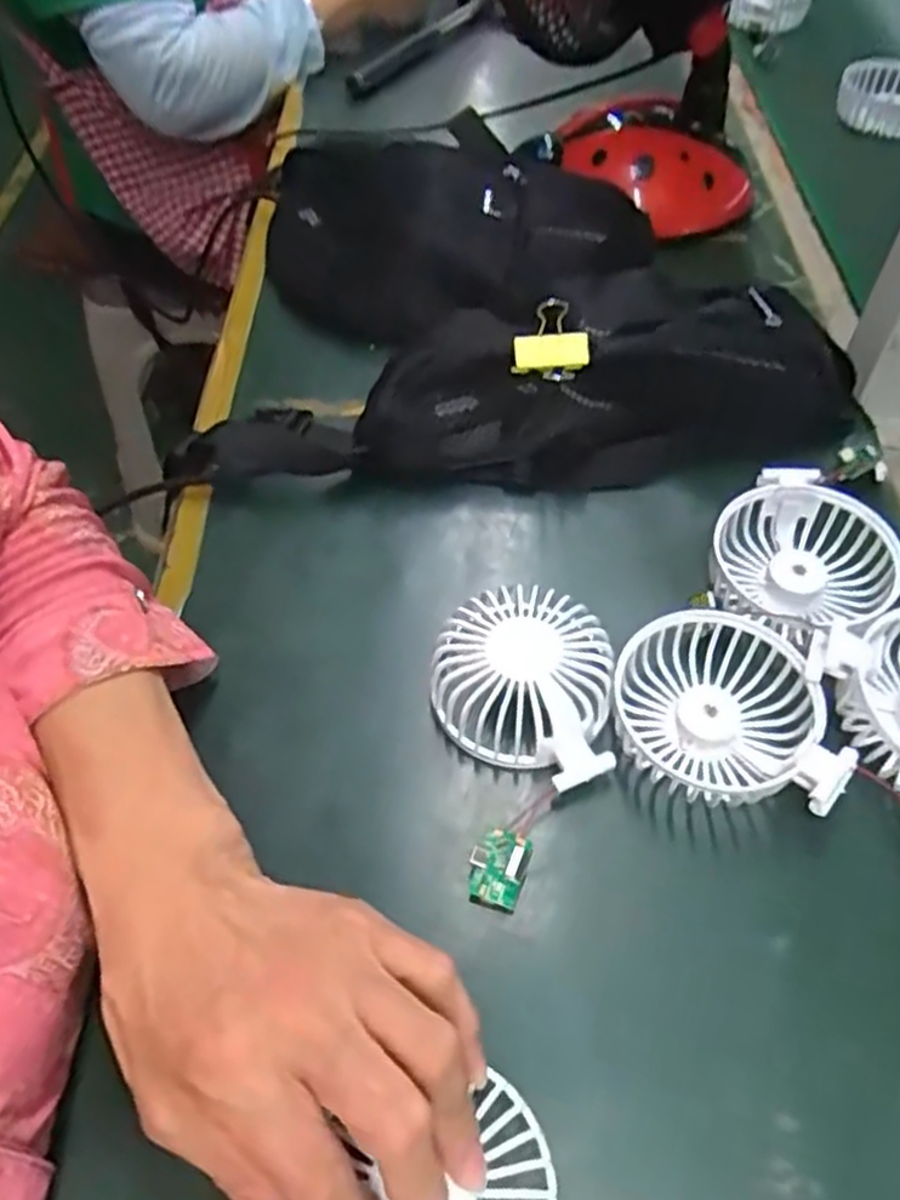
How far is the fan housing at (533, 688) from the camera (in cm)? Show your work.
Edge pixels: (555, 592), (557, 791)
Real size ≈ 9.4 cm
Size in the image = √((557 - 555)² + (791 - 592)²) = 199 px
Focal length ≈ 830 px
Distance = focal length · real size / size in the image = 830 · 9.4 / 199 = 39.2 cm
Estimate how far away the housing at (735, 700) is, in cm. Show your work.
Edge pixels: (623, 753), (857, 753)
Real size ≈ 10.7 cm
Size in the image = 857 - 623 = 234 px
Distance = focal length · real size / size in the image = 830 · 10.7 / 234 = 38.0 cm
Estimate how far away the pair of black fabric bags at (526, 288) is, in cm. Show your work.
Edge pixels: (169, 454), (845, 426)
Real size ≈ 44.5 cm
Size in the image = √((845 - 169)² + (454 - 426)²) = 677 px
Distance = focal length · real size / size in the image = 830 · 44.5 / 677 = 54.6 cm
